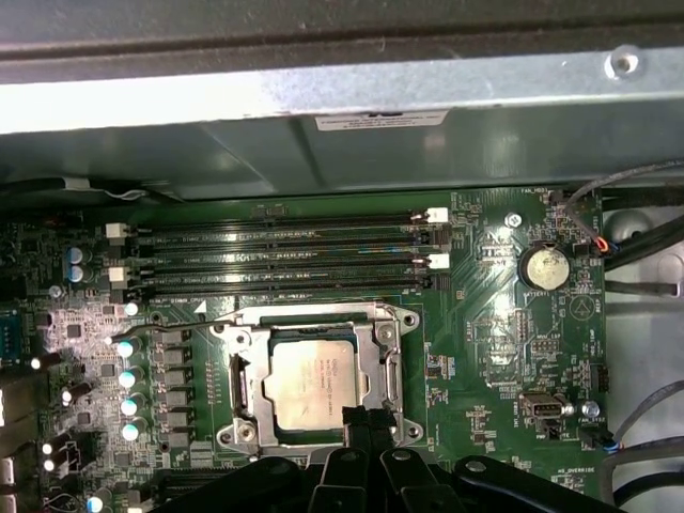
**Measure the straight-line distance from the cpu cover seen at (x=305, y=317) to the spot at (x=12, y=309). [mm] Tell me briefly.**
149 mm or so.

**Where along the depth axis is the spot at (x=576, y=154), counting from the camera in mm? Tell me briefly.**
Looks like 142 mm.

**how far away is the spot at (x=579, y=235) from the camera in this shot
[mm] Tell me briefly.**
Depth: 204 mm.

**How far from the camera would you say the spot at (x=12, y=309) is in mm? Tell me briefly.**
211 mm, roughly.

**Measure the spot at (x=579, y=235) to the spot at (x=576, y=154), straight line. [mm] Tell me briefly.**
roughly 76 mm

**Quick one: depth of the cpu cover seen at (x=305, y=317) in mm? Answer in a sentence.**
Its depth is about 207 mm.

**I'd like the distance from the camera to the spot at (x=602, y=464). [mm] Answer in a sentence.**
It's about 197 mm away.

